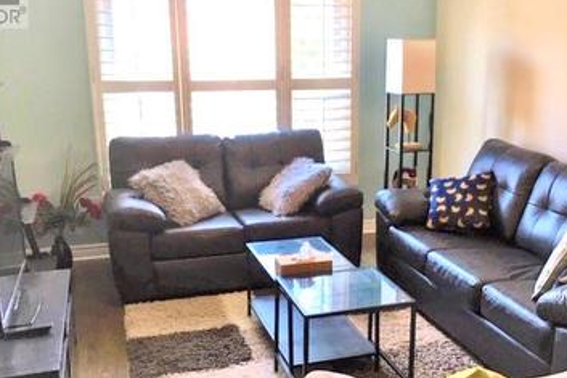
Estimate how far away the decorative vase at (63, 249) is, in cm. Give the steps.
Endpoints: (58, 234), (69, 268)
Real size ≈ 21.3 cm
Apparent size = √((69 - 58)² + (268 - 234)²) = 36 px
Focal length ≈ 670 px
Distance from the camera = focal length · real size / apparent size = 670 · 21.3 / 36 = 396.4 cm
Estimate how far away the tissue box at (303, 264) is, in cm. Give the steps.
Endpoints: (274, 266), (332, 266)
Real size ≈ 27.4 cm
Apparent size = 332 - 274 = 58 px
Distance from the camera = focal length · real size / apparent size = 670 · 27.4 / 58 = 316.5 cm
